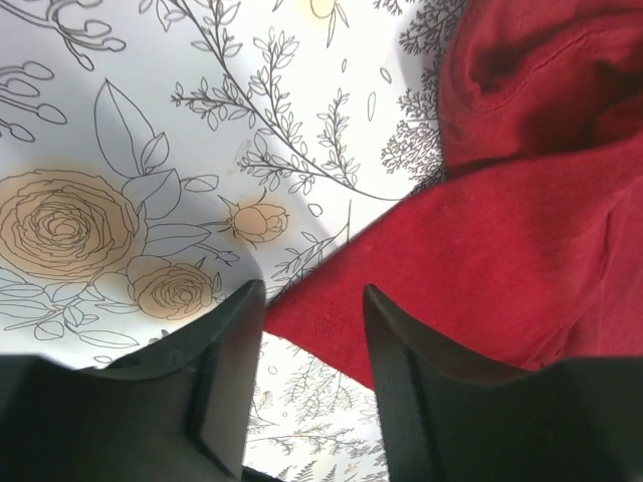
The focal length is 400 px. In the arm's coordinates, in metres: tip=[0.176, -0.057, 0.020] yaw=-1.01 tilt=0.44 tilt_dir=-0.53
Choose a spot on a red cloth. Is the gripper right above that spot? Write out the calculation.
Red cloth: at (516, 256)
Where the gripper would land: (300, 275)
Error right in the picture ~ 0.101 m
Error up in the picture ~ -0.010 m, ignoring height (the point only appears above the landing spot because of the viewpoint)
Picture right, in the arm's axes = (cos(yaw), sin(yaw)) = (cos(-1.01), sin(-1.01)) = (0.532, -0.847)
Picture up, in the arm's axes = (-sin(yaw), cos(yaw)) = (0.847, 0.532)
Move = error right * picture right + error up * picture up = 0.101 * (0.532, -0.847) + (-0.010) * (0.847, 0.532) = (0.045, -0.091) m
Target = tip + move = (0.176, -0.057) + (0.045, -0.091) = (0.221, -0.148) m
Distance to move = sqrt(0.045**2 + (-0.091)**2) = 0.102 m
Lined up (within 0.02 m)? 0.102 >= 0.02, so no
